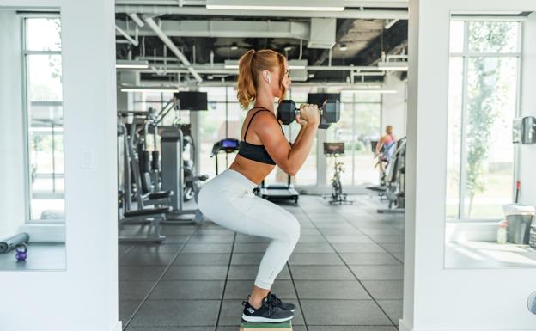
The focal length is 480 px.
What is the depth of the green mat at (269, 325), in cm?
261.5
